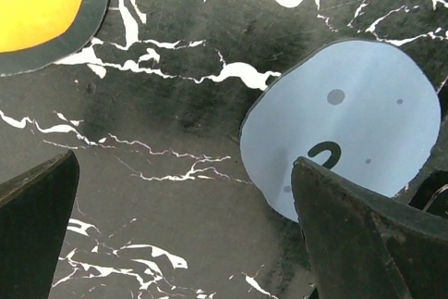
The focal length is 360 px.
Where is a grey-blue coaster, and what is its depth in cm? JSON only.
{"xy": [355, 108], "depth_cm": 14.9}
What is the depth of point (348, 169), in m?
0.16
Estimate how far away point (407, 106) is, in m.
0.15
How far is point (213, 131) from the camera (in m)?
0.16
